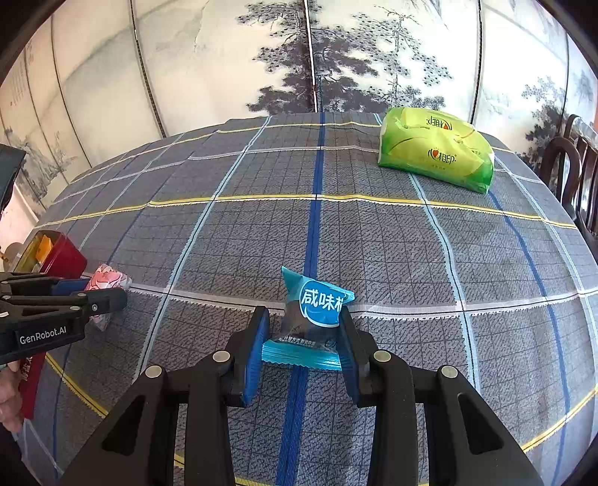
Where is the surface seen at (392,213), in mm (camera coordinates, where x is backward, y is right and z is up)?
(-181, 78, 34)

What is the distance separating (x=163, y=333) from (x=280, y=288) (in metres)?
0.087

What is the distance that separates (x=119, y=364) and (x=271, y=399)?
0.115 m

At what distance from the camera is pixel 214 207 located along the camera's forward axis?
0.209 metres

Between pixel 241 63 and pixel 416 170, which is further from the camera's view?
pixel 241 63

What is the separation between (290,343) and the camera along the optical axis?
10.1 cm

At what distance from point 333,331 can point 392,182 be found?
0.569 feet

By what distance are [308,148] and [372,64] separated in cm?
38.1

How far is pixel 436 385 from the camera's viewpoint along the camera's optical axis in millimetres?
61

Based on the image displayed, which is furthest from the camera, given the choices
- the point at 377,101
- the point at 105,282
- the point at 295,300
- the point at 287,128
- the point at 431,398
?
the point at 377,101

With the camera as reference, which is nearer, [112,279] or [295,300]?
[295,300]

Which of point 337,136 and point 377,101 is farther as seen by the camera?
point 377,101

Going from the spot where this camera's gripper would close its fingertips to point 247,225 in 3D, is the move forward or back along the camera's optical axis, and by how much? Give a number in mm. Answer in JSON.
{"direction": "forward", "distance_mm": 58}

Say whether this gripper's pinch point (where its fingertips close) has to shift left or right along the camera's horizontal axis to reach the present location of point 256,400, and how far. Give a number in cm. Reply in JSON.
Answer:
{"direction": "left", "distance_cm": 2.4}

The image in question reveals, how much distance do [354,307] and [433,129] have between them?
20.6cm

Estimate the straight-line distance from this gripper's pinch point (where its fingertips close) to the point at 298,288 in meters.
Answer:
0.028

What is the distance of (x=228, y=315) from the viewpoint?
0.445 ft

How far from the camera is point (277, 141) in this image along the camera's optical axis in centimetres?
29.9

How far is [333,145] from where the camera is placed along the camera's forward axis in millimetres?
276

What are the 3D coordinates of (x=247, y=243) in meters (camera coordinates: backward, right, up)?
(-0.174, -0.040, 0.008)

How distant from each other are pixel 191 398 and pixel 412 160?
0.835 ft

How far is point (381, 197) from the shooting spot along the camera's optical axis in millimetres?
198

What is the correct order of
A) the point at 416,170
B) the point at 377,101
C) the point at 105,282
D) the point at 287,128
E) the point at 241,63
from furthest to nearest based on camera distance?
the point at 377,101 → the point at 241,63 → the point at 287,128 → the point at 416,170 → the point at 105,282

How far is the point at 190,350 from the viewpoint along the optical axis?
0.397 ft

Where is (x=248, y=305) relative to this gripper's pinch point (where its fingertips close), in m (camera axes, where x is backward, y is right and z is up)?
(-0.010, -0.033, 0.004)

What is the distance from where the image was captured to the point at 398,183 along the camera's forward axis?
21.0cm

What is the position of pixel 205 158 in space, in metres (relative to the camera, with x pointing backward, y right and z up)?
(-0.296, -0.138, 0.139)
